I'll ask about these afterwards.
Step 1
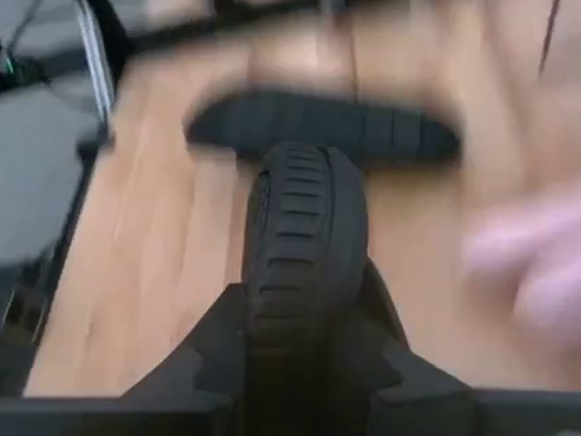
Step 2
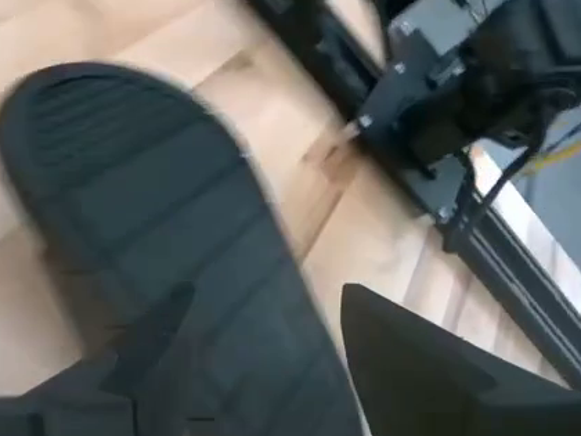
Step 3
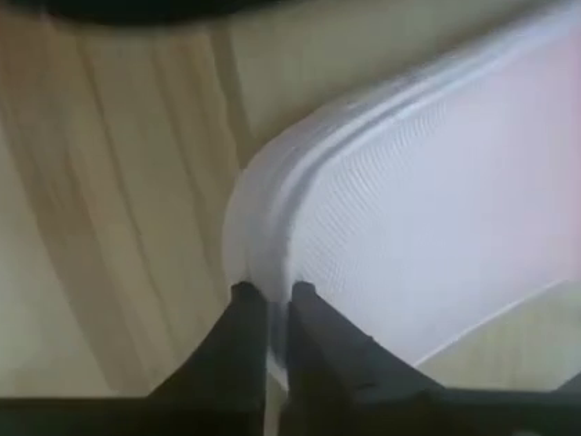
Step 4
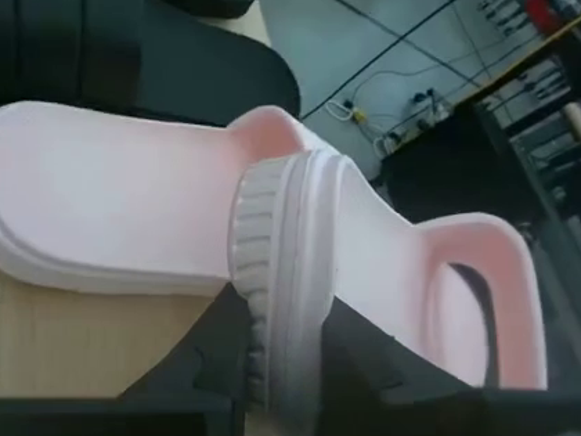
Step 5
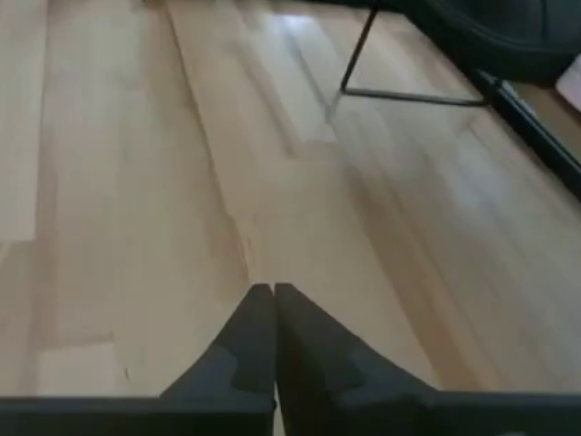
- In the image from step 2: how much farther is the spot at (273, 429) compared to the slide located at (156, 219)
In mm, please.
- 35 mm.
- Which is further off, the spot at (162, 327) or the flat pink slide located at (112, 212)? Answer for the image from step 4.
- It would be the spot at (162, 327).
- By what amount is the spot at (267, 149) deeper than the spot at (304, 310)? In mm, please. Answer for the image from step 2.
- Depth difference is 110 mm.
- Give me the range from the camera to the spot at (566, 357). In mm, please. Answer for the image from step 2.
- The camera is 466 mm from the spot at (566, 357).
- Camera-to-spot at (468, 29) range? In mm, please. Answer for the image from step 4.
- Depth: 3994 mm.
